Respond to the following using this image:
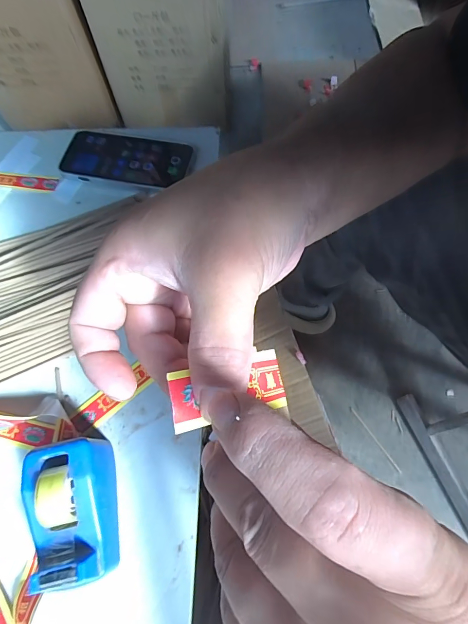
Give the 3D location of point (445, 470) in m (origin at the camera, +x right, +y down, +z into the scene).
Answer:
(0.402, 0.301, 0.670)

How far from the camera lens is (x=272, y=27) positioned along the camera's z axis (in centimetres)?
122.2

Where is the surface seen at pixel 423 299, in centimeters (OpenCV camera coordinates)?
(20.8, -1.3, 39.2)

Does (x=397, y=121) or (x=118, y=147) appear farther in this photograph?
(x=118, y=147)

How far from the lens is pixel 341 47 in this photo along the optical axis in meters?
1.14

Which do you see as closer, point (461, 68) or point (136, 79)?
point (461, 68)

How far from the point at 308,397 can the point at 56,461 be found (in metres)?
0.32

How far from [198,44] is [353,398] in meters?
0.89

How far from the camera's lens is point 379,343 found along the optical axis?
30.89 inches

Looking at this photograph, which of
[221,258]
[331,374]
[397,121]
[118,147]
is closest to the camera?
[221,258]

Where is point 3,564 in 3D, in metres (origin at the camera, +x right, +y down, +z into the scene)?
(-0.186, 0.204, 0.280)

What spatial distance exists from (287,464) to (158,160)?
42.4 cm

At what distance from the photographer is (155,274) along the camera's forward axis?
0.507ft

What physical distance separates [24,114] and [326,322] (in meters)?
1.02

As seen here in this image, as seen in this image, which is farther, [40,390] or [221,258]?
[40,390]

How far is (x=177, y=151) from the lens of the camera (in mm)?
442

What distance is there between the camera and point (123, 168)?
1.418 feet

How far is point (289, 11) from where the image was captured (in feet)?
4.14

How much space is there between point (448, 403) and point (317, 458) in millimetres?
788

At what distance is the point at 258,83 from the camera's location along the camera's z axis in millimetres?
1154

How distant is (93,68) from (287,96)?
1.903 ft

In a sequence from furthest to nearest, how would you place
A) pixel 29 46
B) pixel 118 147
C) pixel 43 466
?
pixel 29 46 > pixel 118 147 > pixel 43 466

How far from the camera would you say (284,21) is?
1.24m
